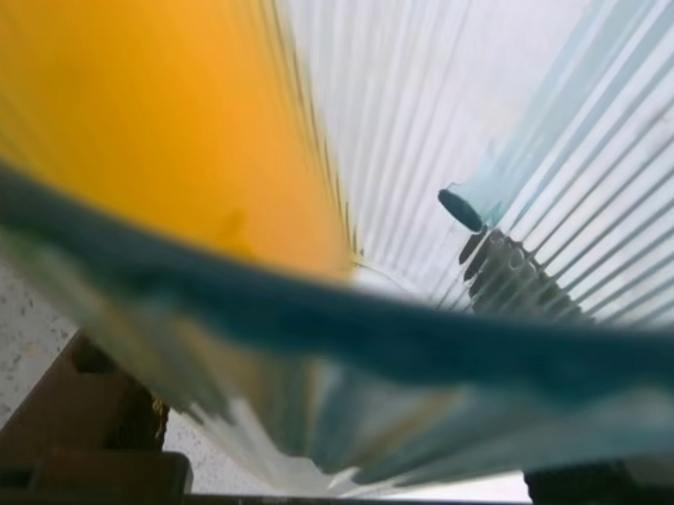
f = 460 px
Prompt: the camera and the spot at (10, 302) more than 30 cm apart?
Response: No

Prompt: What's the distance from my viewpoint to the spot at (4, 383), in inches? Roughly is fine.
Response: 6 in

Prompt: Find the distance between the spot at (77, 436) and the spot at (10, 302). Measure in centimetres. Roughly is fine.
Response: 13 cm

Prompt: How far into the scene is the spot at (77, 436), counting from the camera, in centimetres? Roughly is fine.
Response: 6 cm

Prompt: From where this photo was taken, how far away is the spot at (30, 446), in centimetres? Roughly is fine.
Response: 6 cm

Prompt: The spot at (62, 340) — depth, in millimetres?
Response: 183 mm

